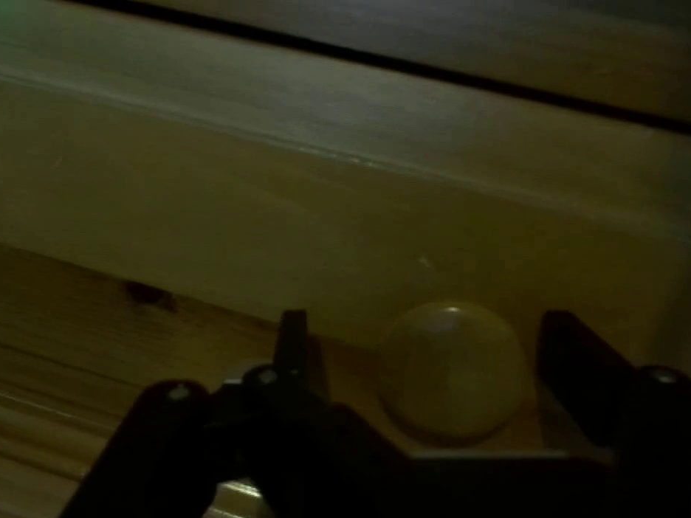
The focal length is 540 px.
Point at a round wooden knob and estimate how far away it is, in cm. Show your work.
Location: (454, 375)
Edge pixels: (376, 379), (526, 364)
Apparent size = √((526 − 376)² + (379 − 364)²) = 151 px
Actual size ≈ 4.7 cm
Depth = focal length × actual size / apparent size = 540 × 4.7 / 151 = 16.8 cm
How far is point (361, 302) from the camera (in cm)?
17.0
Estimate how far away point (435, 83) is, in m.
0.146
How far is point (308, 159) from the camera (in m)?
0.157
